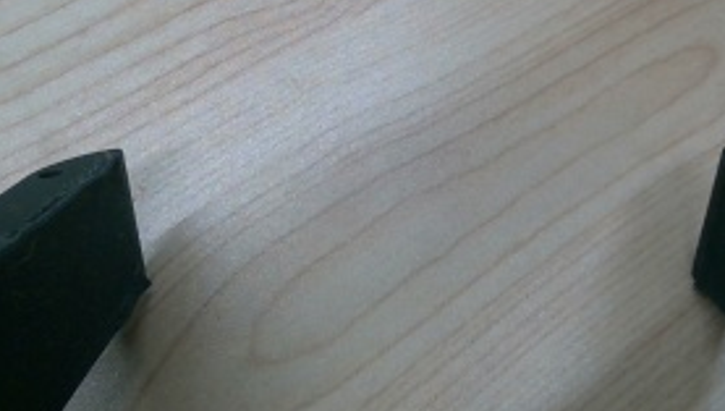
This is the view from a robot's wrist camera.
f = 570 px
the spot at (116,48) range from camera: 11.4 centimetres.
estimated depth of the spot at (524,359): 9.2 centimetres.
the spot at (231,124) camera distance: 10.8 centimetres.
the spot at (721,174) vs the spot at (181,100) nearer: The spot at (721,174).
